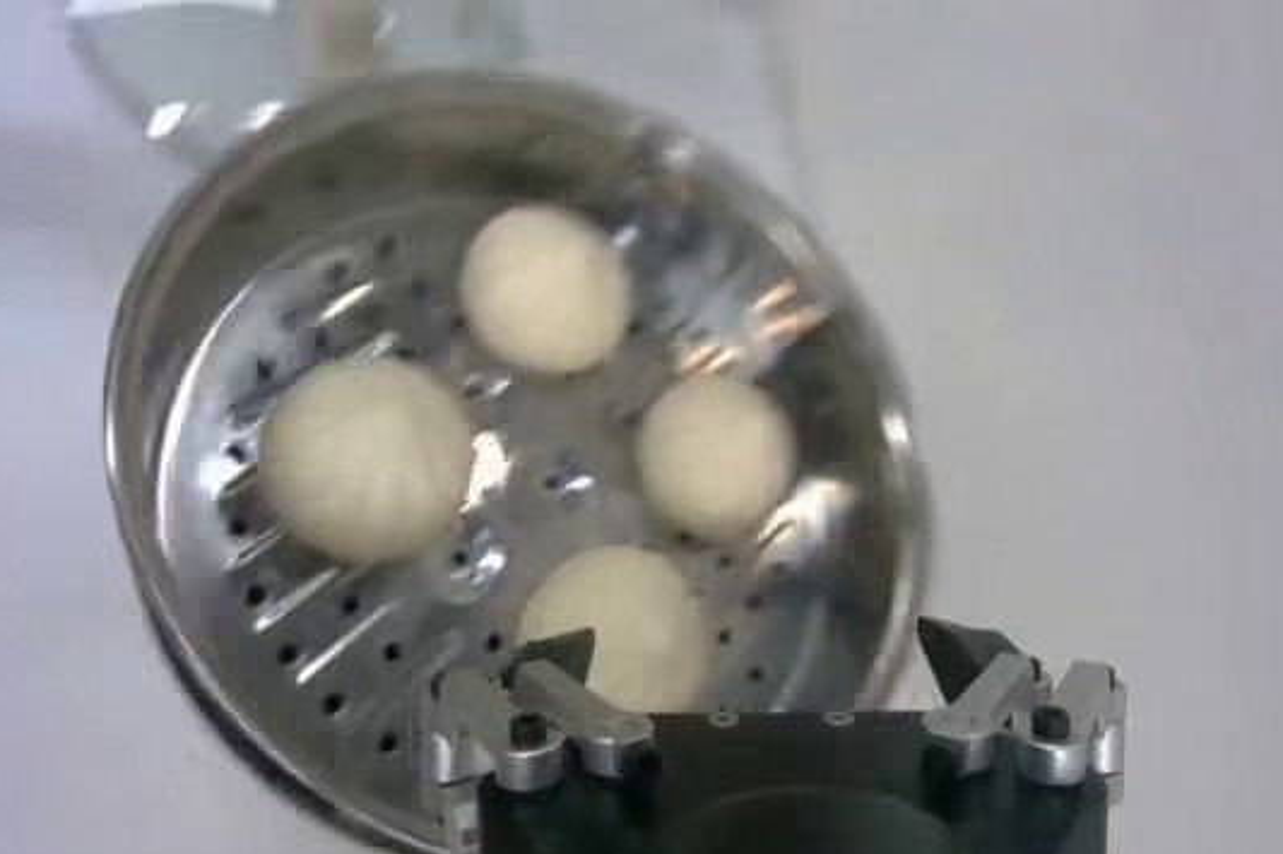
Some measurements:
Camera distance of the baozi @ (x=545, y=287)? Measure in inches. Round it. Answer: 13 in
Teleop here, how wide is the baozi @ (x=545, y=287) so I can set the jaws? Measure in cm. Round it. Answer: 7 cm
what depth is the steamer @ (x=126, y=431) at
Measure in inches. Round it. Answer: 8 in
